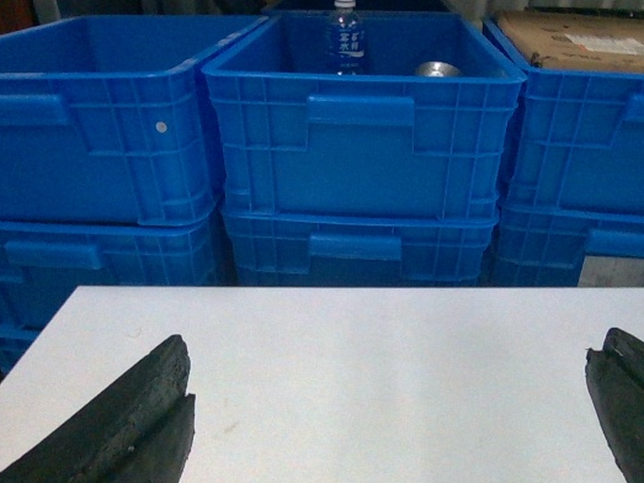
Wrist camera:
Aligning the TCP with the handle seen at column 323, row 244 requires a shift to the left.
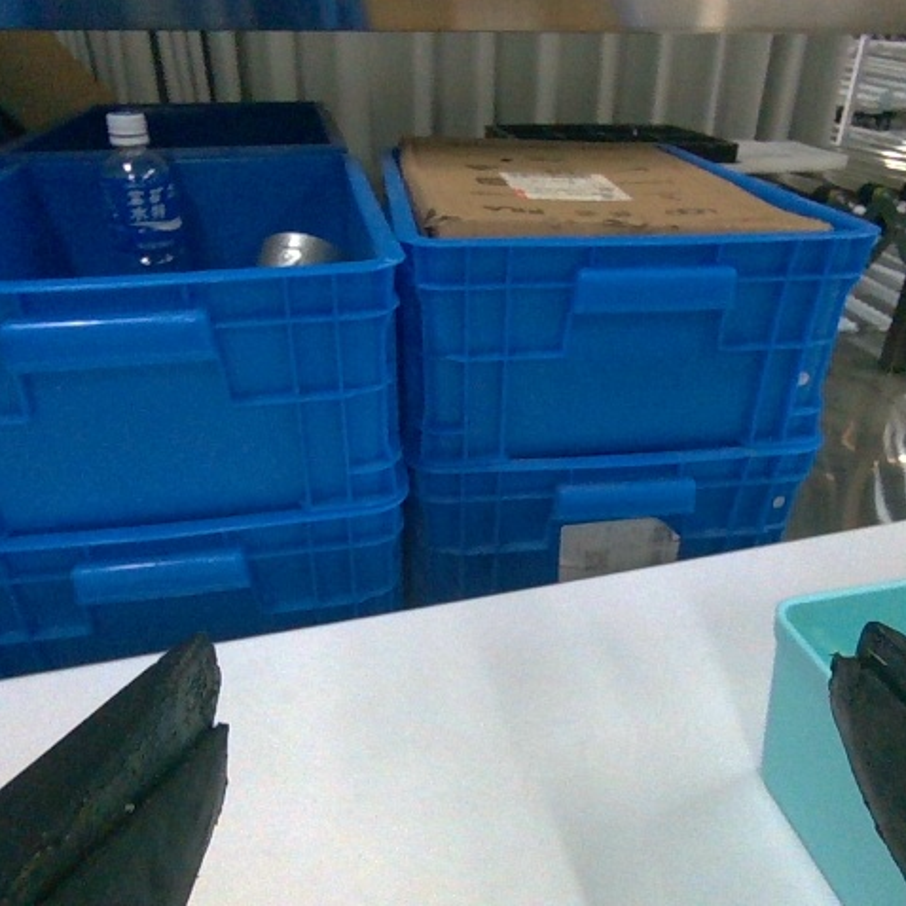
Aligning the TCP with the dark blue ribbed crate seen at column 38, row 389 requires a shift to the left.
